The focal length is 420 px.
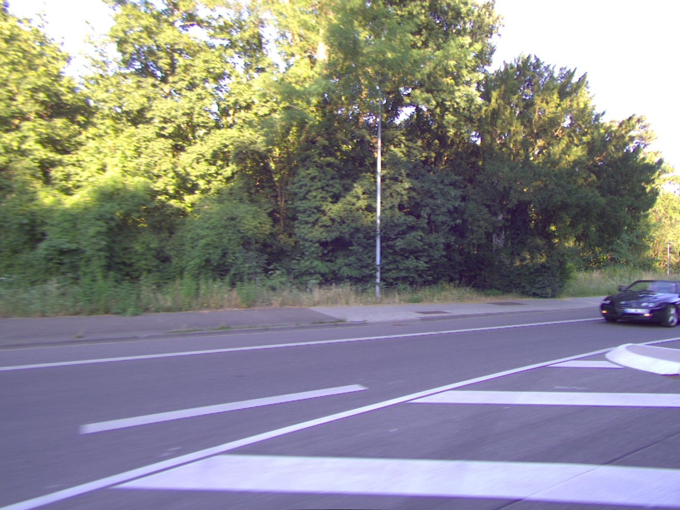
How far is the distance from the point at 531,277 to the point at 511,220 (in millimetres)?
2859

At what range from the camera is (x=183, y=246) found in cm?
1501

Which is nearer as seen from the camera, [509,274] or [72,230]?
[72,230]

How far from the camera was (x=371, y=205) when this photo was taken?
701 inches

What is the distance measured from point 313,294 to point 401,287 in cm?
452

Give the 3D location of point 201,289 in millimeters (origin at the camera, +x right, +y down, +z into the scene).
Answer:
(-4561, 1093, 13766)

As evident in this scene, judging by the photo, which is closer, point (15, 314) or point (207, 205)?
point (15, 314)

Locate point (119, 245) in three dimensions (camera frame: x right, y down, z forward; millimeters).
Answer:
(-7330, -303, 13907)

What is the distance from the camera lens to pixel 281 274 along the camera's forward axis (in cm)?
1519

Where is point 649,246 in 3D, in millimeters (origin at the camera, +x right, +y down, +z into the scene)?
(36744, -986, 49616)

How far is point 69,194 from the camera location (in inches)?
561

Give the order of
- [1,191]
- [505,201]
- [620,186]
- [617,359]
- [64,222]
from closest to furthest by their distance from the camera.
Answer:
1. [617,359]
2. [64,222]
3. [1,191]
4. [620,186]
5. [505,201]

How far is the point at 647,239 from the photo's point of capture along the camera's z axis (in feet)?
159

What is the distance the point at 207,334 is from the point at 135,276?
621 cm

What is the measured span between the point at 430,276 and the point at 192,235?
37.0 feet

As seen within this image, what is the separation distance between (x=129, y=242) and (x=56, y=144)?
6.37 meters

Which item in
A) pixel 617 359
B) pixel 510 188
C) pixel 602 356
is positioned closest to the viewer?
pixel 617 359

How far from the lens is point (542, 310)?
15.2 metres

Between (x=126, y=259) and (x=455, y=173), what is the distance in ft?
47.6

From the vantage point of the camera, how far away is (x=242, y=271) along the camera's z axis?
14280 millimetres

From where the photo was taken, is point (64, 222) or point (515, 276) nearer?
point (64, 222)

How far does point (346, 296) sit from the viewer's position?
52.1 feet

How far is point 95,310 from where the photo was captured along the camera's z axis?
11.7m
